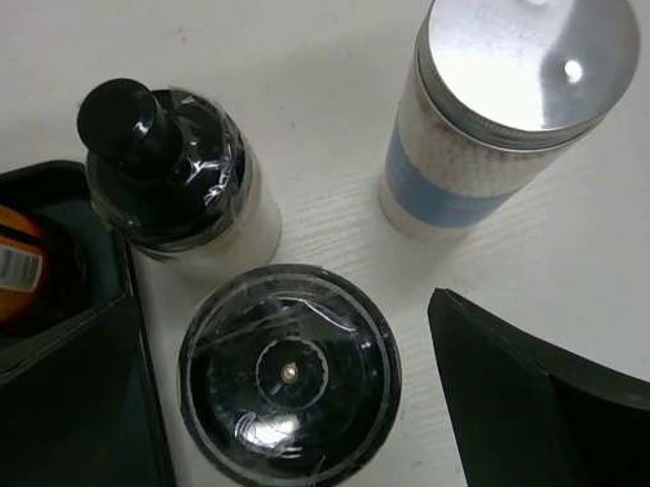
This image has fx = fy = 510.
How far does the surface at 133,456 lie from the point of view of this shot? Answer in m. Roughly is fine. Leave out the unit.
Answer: 0.26
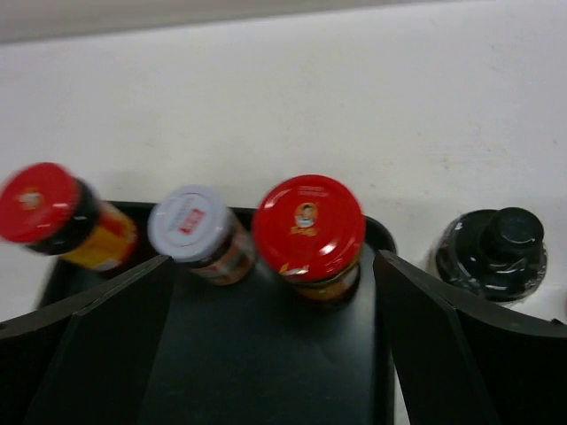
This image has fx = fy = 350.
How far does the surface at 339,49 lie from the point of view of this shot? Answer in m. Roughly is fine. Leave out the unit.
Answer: 0.43
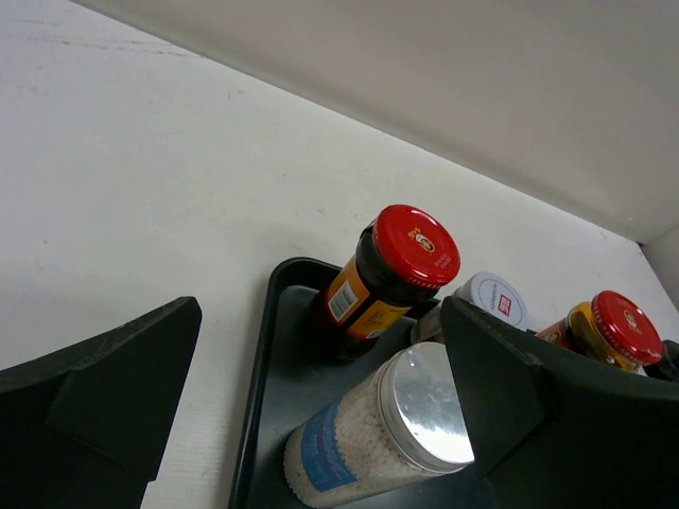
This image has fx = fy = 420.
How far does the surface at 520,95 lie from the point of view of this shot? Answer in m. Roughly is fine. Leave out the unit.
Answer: 0.60
